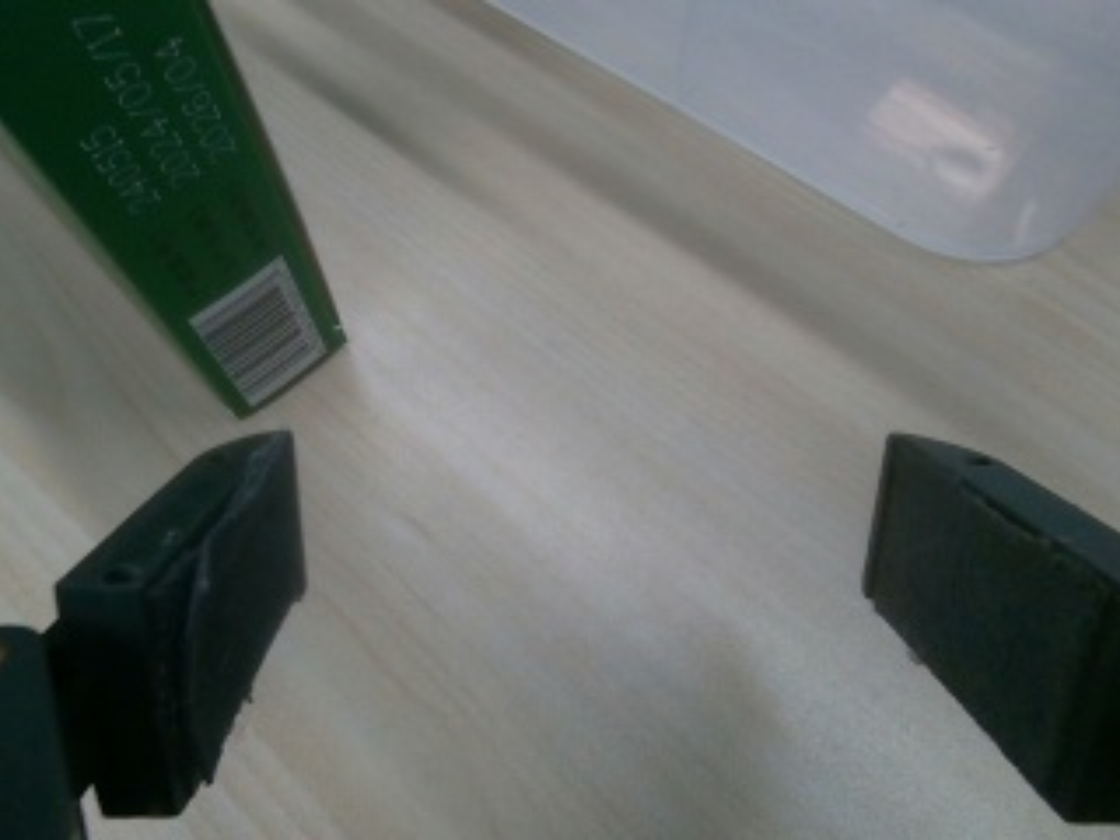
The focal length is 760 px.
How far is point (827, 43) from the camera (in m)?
0.196
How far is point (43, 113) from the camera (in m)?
0.088
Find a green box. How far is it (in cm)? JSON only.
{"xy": [134, 194], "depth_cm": 10.2}
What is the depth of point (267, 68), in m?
0.199
